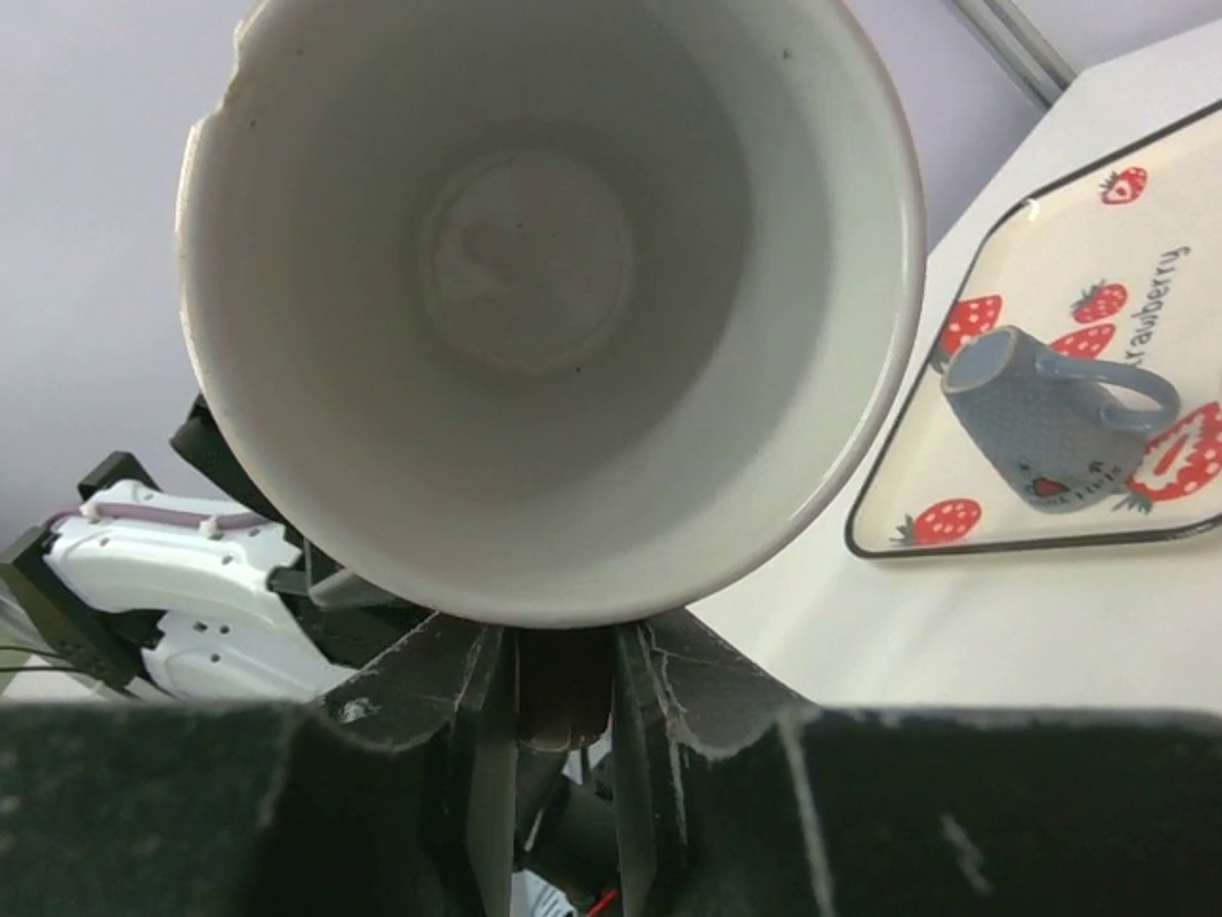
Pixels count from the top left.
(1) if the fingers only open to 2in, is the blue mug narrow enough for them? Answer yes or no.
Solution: no
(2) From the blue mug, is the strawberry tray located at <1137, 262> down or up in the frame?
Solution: up
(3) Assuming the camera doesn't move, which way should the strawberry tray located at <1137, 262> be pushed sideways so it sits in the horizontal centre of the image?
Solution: left
